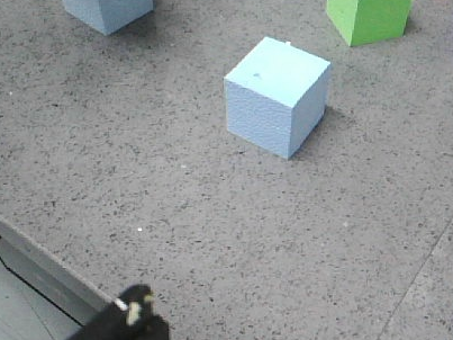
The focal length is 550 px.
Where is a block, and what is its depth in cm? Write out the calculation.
Position in the image: (275, 88)
Opposite edges: (253, 142), (295, 48)
Span in the image = √((295 − 253)² + (142 − 48)²) = 103 px
Physical span ≈ 8.2 cm
Distance from the camera = focal length × physical span / span in the image = 550 × 8.2 / 103 = 43.8 cm
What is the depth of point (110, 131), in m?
0.450
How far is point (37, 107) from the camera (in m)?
0.461
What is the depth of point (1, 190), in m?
0.405
